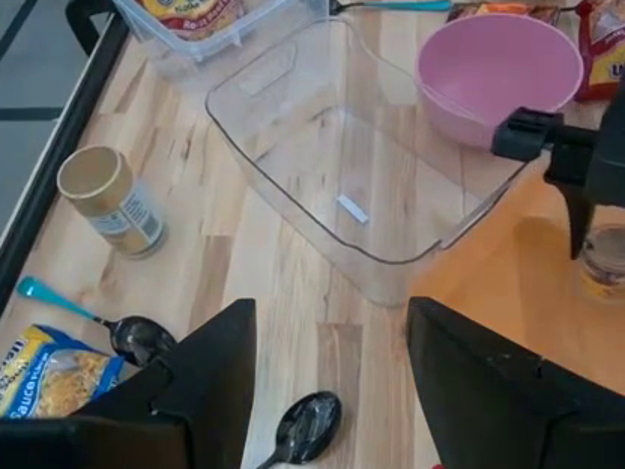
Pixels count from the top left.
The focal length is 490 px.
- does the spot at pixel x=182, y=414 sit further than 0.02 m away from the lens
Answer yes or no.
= Yes
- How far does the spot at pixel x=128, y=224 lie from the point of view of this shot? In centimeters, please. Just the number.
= 43.9
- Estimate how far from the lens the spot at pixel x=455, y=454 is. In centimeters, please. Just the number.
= 8.4
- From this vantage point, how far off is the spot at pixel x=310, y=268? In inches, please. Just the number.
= 18.1
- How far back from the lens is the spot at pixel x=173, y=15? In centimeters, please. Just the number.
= 57.8
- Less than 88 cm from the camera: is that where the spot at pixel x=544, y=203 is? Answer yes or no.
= Yes
